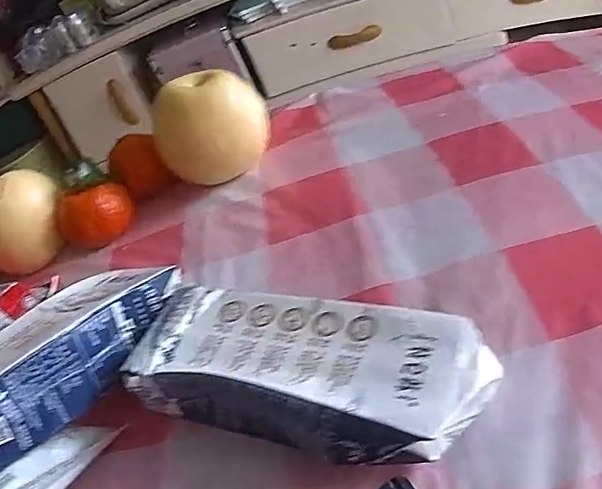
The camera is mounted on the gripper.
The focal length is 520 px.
- camera range gap the surface at 28,80 over the surface at 125,322: 103.9 cm
- camera range gap the surface at 329,281 over the surface at 157,348: 4.7 cm
- camera range gap the surface at 53,232 over the surface at 509,320: 15.3 cm
